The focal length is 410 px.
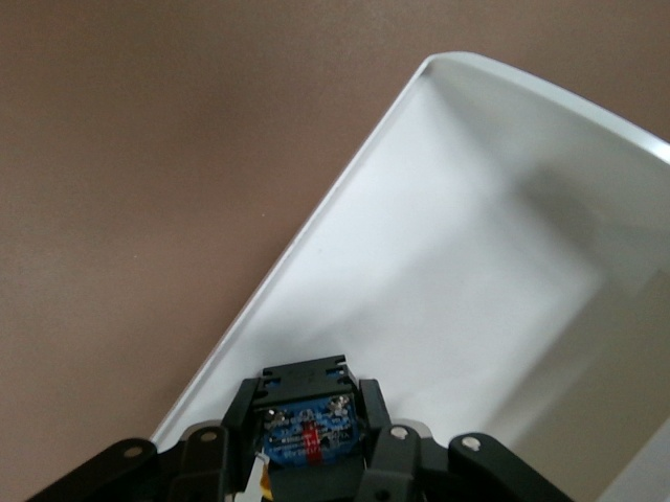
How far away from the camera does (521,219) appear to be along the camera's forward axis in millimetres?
167

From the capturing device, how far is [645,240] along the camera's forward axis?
154 millimetres

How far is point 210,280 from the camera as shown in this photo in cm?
29.7

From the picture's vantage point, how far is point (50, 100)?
0.26 m

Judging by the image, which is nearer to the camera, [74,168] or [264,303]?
[264,303]

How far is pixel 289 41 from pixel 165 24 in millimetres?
80

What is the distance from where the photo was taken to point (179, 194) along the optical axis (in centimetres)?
28.3

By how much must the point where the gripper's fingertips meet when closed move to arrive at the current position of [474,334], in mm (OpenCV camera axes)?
(71, -24, 13)

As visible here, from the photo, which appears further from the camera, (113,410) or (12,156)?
(113,410)

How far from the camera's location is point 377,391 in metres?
0.15

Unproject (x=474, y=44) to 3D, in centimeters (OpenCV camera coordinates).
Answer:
(9.7, -14.8, 28.5)

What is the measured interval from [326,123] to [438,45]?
0.315 feet

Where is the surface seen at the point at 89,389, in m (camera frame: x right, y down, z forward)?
(-0.188, 0.104, 0.304)

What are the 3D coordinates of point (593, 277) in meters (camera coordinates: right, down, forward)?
(0.107, 0.010, 0.169)

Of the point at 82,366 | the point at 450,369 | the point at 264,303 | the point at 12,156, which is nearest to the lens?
the point at 264,303

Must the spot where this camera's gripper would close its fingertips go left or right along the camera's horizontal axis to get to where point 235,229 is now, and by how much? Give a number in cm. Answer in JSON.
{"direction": "left", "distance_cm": 6.3}

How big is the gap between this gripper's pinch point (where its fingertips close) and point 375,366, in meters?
0.03

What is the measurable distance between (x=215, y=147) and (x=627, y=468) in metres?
0.28

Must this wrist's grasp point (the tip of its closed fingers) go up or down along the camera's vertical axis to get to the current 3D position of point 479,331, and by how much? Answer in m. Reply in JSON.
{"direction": "up", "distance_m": 0.025}

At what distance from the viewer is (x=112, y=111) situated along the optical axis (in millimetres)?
269

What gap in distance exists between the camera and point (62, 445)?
31.0cm

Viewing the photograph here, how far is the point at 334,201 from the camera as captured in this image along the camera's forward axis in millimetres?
153

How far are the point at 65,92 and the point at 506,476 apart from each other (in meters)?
0.32

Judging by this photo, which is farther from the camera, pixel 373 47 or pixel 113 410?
pixel 113 410

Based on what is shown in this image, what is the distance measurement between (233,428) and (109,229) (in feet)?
0.71

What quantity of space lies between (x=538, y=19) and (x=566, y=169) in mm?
205

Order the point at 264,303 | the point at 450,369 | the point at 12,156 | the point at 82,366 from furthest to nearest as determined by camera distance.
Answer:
the point at 82,366 > the point at 12,156 > the point at 450,369 > the point at 264,303
